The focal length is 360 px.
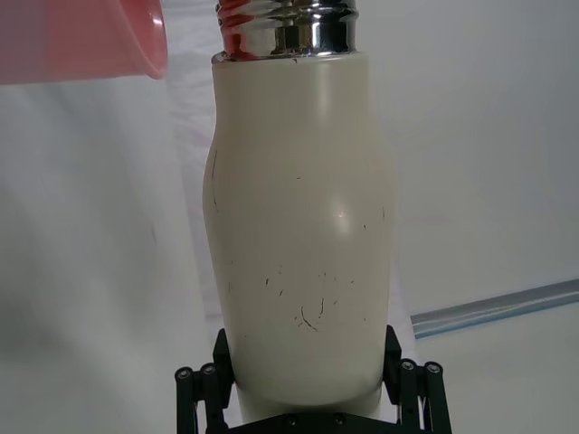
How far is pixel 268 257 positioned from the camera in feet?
0.378

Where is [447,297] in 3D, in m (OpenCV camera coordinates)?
(0.343, 0.167, 0.785)

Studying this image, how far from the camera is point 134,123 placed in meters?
0.350

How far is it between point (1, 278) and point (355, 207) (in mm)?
140

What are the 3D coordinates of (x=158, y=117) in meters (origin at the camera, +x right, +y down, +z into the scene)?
(-0.168, -0.132, 0.446)

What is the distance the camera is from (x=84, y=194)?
22.1 cm

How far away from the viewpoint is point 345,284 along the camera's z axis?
120 mm

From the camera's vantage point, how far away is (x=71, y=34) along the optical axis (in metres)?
0.083

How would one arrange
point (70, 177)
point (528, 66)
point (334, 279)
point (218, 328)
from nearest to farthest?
point (334, 279)
point (70, 177)
point (218, 328)
point (528, 66)

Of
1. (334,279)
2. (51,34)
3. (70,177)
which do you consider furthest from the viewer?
(70,177)

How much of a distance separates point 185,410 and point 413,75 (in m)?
0.749

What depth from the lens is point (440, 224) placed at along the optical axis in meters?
0.774

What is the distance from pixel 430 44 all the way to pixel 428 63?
36 millimetres

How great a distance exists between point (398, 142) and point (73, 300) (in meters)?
0.687

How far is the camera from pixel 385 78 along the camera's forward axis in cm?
72.0

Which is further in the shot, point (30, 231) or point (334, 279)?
point (30, 231)

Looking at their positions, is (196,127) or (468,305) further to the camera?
(468,305)

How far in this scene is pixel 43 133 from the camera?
0.189 metres

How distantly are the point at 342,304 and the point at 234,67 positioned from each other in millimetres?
83

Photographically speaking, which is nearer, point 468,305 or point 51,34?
point 51,34

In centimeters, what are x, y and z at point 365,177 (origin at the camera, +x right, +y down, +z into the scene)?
(2.3, -1.4, 11.2)

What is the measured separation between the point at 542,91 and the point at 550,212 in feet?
0.841

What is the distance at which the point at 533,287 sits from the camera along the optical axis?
789mm
